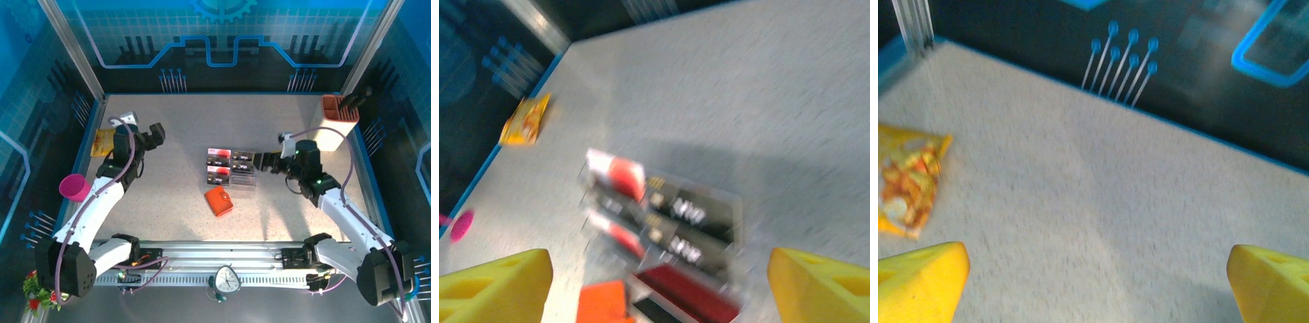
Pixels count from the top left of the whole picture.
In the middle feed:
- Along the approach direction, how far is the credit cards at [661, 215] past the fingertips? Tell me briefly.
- The credit cards at [661, 215]: 115 millimetres.
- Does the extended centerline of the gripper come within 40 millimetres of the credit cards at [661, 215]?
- No.
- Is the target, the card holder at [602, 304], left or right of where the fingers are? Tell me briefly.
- Left for the card holder at [602, 304].
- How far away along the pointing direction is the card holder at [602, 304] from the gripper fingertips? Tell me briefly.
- Approximately 124 millimetres.
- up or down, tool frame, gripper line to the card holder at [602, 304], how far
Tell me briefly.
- Move 196 millimetres down.
